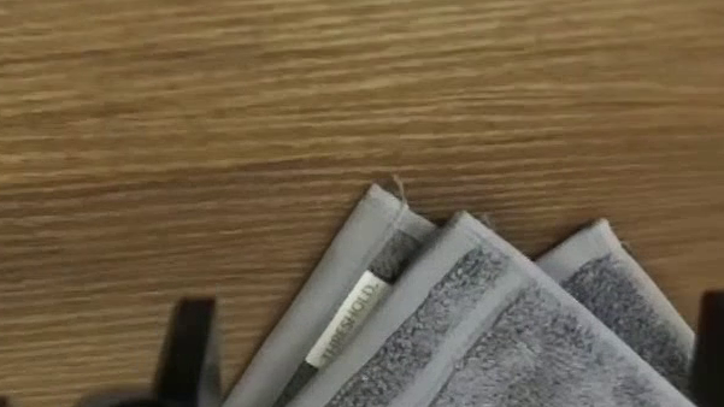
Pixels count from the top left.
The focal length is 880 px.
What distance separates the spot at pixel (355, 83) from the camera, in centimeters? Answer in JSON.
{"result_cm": 31.7}
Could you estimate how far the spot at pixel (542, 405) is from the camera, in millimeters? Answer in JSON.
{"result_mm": 332}
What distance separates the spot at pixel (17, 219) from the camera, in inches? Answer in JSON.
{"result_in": 12.0}
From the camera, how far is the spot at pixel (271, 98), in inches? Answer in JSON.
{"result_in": 12.3}
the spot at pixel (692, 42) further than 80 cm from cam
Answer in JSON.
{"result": false}
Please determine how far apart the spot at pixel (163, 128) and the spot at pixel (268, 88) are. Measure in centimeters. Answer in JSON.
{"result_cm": 3.9}
